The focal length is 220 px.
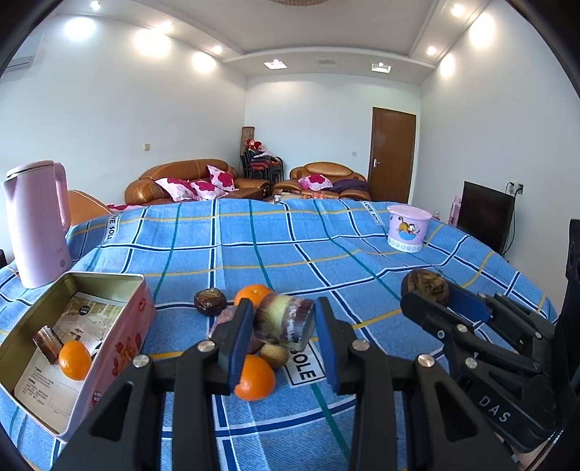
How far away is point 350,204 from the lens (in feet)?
1.73

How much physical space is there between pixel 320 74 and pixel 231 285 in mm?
4762

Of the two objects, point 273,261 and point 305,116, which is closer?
point 273,261

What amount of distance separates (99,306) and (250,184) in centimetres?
332.6

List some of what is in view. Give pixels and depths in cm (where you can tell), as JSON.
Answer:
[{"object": "pink kettle", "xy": [36, 225]}, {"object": "open tin box", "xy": [109, 357], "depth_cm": 11.6}, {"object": "pink cartoon cup", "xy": [408, 228], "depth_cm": 40.1}, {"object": "dark brown fruit", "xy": [210, 301], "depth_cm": 22.8}, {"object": "cloth", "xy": [276, 254], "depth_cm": 38.1}]

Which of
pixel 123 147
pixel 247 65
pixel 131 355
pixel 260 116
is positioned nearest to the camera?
pixel 131 355

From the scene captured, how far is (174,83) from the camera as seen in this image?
7.070 ft

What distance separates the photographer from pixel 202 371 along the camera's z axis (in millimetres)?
64

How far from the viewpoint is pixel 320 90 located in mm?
3518

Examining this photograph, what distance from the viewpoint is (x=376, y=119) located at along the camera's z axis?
3450 mm

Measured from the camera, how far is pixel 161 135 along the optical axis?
90.59 inches

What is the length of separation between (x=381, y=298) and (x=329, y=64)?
4381mm

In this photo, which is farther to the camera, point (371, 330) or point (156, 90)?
point (156, 90)

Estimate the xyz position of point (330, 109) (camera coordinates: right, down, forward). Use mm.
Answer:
(903, -2669, 3620)

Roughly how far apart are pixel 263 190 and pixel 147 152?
1.84m

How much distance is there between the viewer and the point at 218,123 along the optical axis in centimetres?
334.1

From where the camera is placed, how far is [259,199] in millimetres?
3217

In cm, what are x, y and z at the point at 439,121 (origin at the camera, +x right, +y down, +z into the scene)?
(251.9, -204.5, 247.8)
